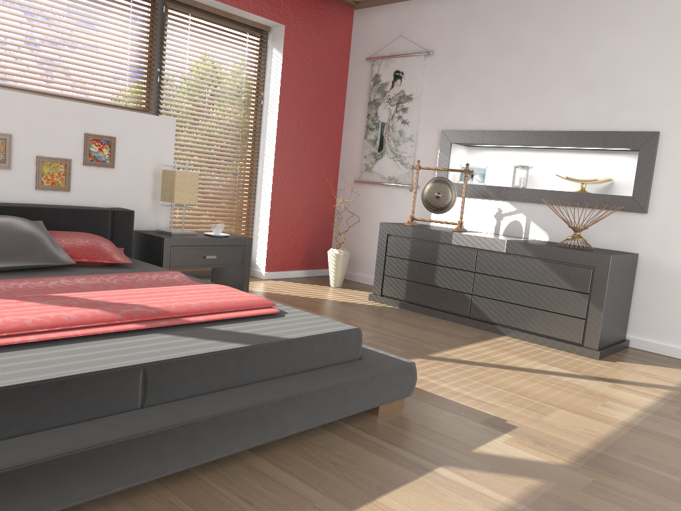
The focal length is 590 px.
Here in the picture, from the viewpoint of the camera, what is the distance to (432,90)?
4.80 metres

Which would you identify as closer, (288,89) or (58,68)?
(58,68)

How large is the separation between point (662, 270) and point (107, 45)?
3.92 metres

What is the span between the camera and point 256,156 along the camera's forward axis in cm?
503

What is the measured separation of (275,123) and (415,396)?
10.1 feet

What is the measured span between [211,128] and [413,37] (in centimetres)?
183

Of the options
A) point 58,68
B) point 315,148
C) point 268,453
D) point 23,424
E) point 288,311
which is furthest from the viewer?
point 315,148

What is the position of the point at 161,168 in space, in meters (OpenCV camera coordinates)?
(-1.24, -0.60, 4.08)

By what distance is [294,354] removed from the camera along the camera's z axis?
2.03m

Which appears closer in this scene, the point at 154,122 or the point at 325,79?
the point at 154,122

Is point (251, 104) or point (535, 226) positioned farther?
point (251, 104)

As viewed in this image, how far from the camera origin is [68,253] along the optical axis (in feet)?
9.79

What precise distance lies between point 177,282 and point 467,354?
1.58 meters

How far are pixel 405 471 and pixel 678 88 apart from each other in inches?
121

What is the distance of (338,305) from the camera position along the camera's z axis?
4223mm

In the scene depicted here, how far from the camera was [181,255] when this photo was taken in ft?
12.4

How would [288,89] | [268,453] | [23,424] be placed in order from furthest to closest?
[288,89] > [268,453] > [23,424]

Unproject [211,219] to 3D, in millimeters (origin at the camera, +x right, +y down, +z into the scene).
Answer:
(-1045, -293, 4765)

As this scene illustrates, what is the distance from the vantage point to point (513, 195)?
432 centimetres

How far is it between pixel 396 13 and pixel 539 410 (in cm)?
376

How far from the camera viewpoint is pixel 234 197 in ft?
16.1

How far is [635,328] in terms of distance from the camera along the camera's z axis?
12.4ft

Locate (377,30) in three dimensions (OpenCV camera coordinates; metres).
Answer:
(0.32, -1.98, 5.18)
